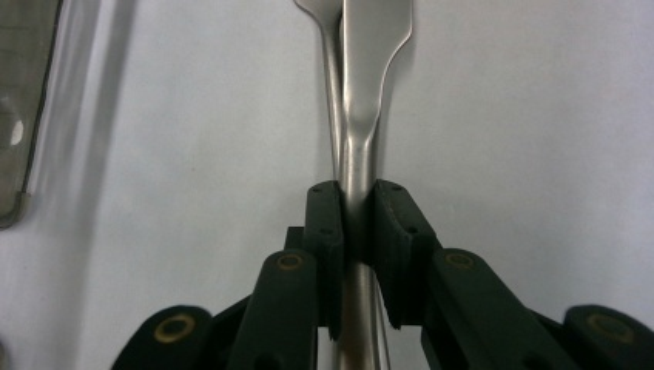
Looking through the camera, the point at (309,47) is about 11 cm away.
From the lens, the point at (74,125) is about 12 cm away.
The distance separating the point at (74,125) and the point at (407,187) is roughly 12 cm.
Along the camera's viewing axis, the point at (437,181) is 11 cm out.
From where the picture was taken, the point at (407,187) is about 11 cm away.
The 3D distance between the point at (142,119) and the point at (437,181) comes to 10 cm.
